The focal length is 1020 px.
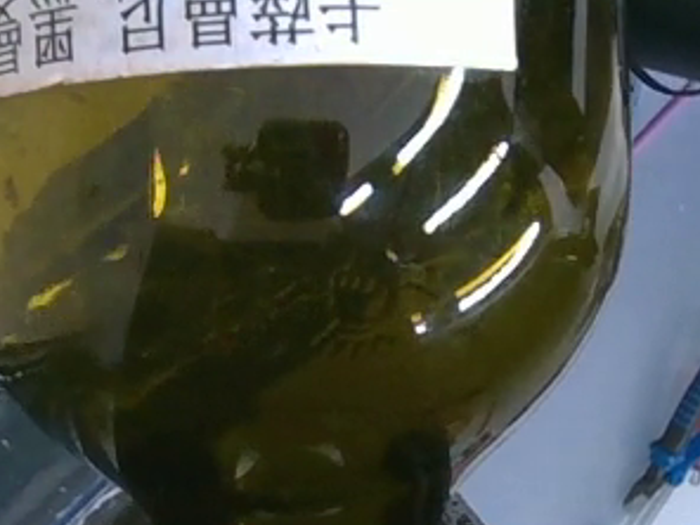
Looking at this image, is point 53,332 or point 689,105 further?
point 689,105

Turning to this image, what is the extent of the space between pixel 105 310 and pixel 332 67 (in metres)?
0.027

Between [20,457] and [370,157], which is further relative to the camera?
[20,457]

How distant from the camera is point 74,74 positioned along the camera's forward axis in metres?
0.082

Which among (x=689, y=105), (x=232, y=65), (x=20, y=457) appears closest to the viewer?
(x=232, y=65)

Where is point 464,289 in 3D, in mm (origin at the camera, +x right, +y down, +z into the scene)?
(10, 2, 89)

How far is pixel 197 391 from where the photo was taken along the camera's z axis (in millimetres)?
88

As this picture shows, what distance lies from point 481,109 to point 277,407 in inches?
1.22

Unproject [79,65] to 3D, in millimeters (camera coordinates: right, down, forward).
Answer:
(-21, -15, 82)

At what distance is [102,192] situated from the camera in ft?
0.273

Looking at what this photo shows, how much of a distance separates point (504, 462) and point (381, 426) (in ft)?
1.475

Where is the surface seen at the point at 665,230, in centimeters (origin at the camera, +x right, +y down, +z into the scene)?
(18.1, -1.8, 58.5)

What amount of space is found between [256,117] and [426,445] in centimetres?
3.5

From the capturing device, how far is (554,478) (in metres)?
0.594

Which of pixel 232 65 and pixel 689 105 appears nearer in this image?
pixel 232 65

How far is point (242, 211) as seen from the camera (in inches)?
3.26

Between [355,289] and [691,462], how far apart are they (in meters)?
0.718

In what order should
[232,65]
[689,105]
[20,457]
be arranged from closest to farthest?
[232,65] < [20,457] < [689,105]

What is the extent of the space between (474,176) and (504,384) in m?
0.021

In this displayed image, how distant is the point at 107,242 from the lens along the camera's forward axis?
84 mm

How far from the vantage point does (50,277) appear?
0.086 m

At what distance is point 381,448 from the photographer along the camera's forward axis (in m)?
0.094

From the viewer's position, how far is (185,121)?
8.1cm
